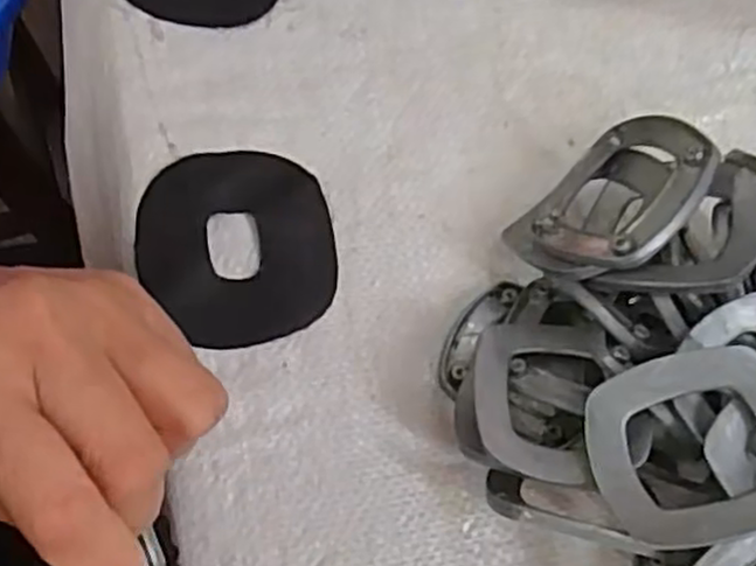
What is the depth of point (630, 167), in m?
0.295
